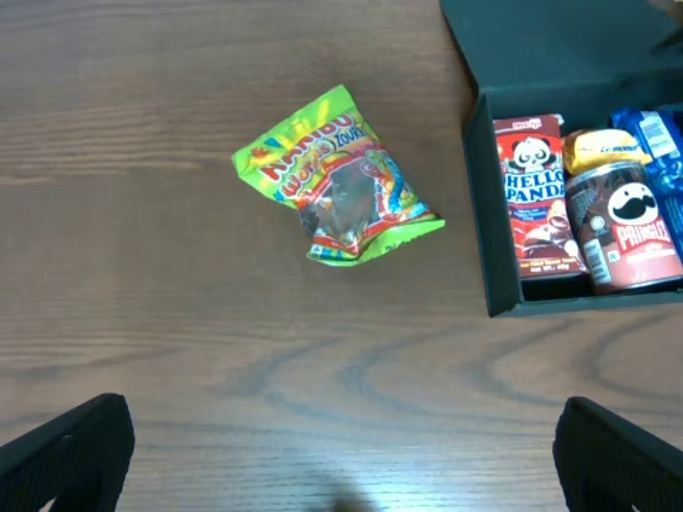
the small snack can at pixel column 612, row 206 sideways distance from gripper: right: 21.8 cm
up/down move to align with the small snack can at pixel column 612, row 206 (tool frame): down: 5.3 cm
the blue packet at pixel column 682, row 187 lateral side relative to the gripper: right
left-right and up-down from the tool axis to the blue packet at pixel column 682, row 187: right: 28.7 cm; down: 4.4 cm
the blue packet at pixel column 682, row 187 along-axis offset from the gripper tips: 29.8 cm
